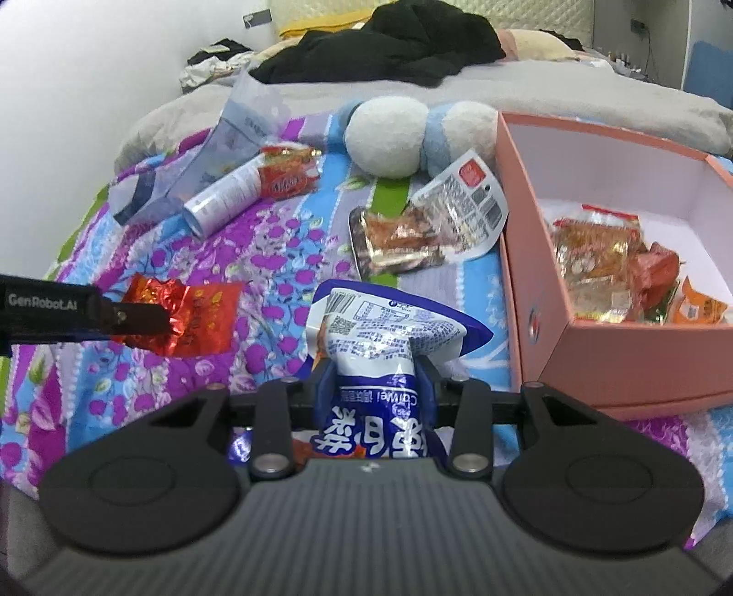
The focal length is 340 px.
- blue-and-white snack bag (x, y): (380, 339)
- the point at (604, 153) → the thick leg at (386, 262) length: Not in the image.
